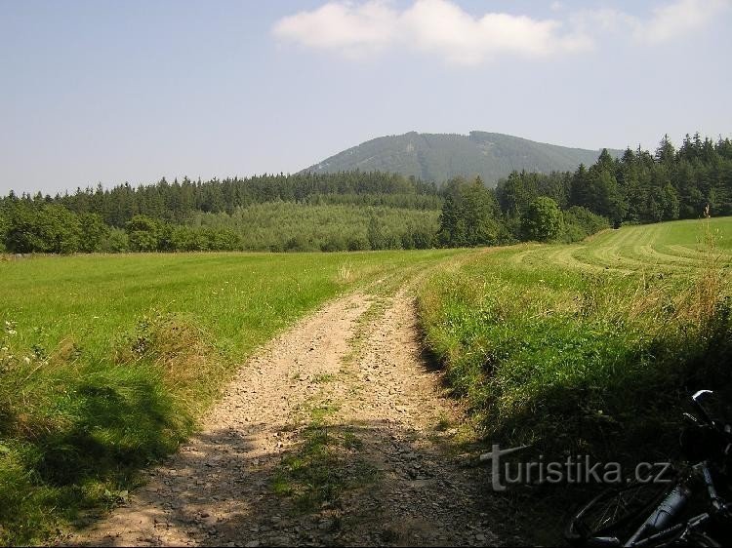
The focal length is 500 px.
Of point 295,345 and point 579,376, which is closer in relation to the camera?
point 579,376

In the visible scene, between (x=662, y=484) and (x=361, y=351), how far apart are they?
9353 mm

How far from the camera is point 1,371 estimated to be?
7703 mm

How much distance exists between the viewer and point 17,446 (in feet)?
21.8

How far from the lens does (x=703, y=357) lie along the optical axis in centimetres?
603

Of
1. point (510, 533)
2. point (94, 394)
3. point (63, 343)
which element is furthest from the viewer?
point (63, 343)

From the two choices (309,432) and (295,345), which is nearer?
(309,432)

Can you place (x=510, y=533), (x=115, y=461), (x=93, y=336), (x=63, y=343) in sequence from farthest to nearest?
1. (x=93, y=336)
2. (x=63, y=343)
3. (x=115, y=461)
4. (x=510, y=533)

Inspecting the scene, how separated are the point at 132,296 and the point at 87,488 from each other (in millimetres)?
20645

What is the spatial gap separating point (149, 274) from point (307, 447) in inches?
1654

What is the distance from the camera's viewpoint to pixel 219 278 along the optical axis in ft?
113

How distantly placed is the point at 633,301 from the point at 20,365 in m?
11.2

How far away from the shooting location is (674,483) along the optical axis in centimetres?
365

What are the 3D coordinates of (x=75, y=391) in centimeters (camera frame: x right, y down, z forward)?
(-487, 197, 830)

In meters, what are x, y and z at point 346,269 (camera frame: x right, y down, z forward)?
(-1.30, -0.30, 33.84)

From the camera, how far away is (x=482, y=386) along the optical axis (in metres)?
8.71

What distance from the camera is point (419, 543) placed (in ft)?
15.9

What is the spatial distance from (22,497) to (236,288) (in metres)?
20.4

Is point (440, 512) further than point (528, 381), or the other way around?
point (528, 381)

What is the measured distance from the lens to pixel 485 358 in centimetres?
965

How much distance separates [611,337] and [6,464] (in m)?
8.97

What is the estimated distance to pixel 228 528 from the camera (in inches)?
210

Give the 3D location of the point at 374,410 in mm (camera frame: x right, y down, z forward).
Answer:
(149, 2443, 8883)
